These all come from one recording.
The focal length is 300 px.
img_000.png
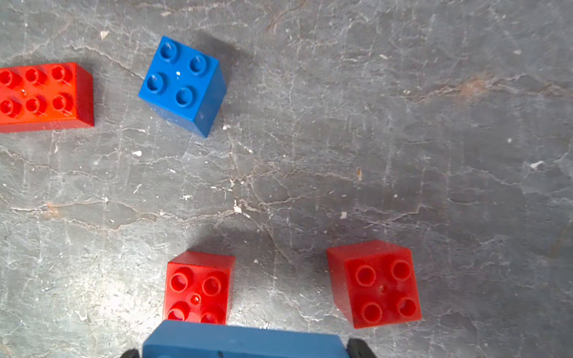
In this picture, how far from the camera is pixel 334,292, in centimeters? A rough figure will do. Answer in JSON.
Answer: {"answer_cm": 18}
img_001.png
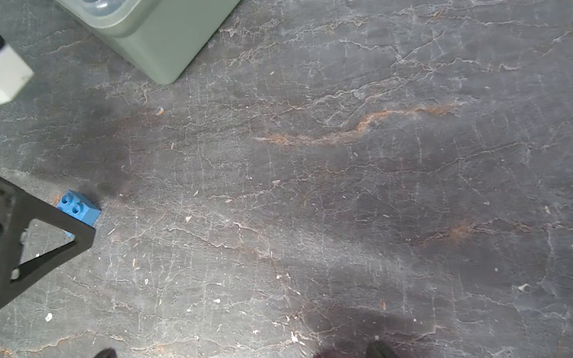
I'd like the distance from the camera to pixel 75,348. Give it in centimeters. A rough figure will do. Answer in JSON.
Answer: {"answer_cm": 25}
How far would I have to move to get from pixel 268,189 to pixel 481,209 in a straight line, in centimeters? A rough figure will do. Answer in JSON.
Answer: {"answer_cm": 18}
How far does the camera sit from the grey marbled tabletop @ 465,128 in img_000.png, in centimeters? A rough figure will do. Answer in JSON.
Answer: {"answer_cm": 20}
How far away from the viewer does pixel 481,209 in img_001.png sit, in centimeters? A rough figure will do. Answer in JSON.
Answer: {"answer_cm": 27}
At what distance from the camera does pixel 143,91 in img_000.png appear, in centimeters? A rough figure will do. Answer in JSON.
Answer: {"answer_cm": 15}
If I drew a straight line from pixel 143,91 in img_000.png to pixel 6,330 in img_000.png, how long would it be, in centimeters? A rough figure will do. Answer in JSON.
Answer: {"answer_cm": 17}
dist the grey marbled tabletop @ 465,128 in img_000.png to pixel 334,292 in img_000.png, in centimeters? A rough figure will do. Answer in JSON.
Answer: {"answer_cm": 12}
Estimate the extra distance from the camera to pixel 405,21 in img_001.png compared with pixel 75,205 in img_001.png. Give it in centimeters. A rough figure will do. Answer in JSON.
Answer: {"answer_cm": 6}
